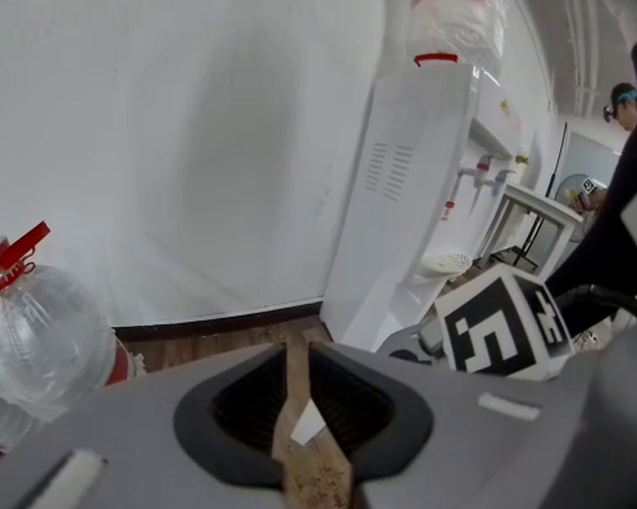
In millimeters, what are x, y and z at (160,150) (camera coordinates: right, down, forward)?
(-312, -210, 286)

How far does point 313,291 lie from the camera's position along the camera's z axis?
707mm

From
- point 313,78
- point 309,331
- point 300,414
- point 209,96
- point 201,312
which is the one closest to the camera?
point 209,96

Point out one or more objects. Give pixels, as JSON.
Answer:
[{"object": "white water dispenser", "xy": [406, 208]}]

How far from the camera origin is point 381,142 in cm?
41.7

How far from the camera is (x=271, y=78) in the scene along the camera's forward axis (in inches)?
12.15

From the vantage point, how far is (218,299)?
0.536 metres

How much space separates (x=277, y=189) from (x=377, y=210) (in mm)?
248

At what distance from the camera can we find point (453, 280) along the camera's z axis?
123.4 centimetres

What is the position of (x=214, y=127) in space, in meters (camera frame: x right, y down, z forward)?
(-0.206, -0.259, 0.316)

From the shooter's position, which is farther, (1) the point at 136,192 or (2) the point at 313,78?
(2) the point at 313,78

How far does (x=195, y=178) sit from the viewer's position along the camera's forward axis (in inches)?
13.81

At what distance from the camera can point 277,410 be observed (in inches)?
3.68

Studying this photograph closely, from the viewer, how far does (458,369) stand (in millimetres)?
97

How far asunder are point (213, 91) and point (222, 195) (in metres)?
0.222

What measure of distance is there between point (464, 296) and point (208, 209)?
1.541ft

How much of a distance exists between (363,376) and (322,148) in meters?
0.488

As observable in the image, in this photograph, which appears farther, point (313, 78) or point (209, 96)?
point (313, 78)
